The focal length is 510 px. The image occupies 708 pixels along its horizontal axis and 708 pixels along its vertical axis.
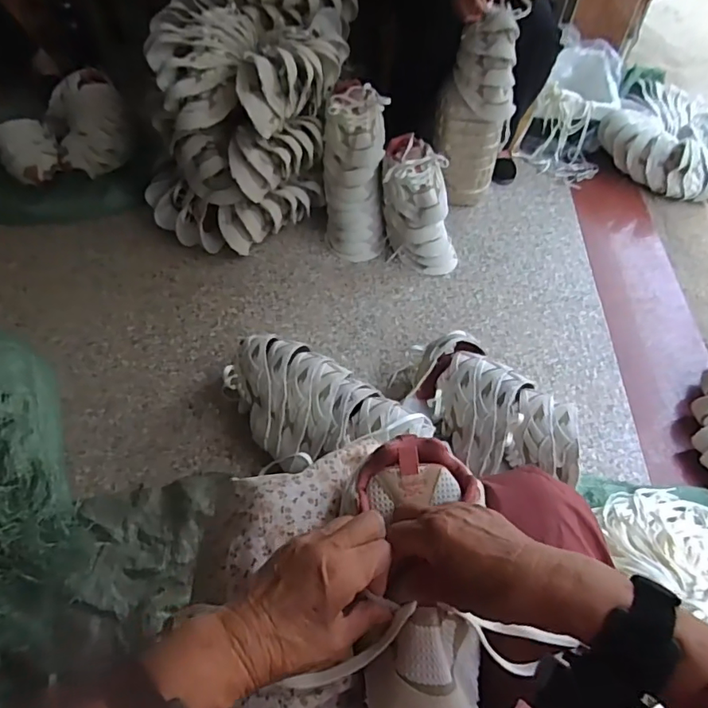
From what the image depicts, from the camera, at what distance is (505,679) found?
0.367m

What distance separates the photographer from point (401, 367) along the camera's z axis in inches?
42.27

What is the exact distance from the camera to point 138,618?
28.50 inches

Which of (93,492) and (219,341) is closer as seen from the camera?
(93,492)

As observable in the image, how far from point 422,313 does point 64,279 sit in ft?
2.762

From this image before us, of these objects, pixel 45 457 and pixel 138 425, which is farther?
pixel 138 425

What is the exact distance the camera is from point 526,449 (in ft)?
2.794

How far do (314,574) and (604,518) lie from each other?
0.681 metres

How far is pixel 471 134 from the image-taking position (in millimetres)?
1319

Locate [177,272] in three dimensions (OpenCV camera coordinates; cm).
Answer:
(-42.5, -19.7, 124.2)

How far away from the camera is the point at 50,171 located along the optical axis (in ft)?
4.572

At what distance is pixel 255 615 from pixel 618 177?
173.7 centimetres

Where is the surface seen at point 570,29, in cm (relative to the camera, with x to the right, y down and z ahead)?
(76.6, -114.5, 179.8)

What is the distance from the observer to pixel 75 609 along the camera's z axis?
72.2 centimetres

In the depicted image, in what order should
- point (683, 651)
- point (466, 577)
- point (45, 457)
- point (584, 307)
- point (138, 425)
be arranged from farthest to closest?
point (584, 307)
point (138, 425)
point (45, 457)
point (466, 577)
point (683, 651)

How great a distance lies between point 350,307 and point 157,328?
429 mm

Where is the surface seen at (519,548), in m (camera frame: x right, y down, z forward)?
(0.103, 0.121, 0.314)

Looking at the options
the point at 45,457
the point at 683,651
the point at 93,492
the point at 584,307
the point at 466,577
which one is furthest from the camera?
the point at 584,307

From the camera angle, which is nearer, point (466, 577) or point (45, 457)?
point (466, 577)

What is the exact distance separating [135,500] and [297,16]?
1291mm

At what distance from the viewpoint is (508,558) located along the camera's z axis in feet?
1.009

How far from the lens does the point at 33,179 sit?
138.4cm

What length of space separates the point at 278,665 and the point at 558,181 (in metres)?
1.618
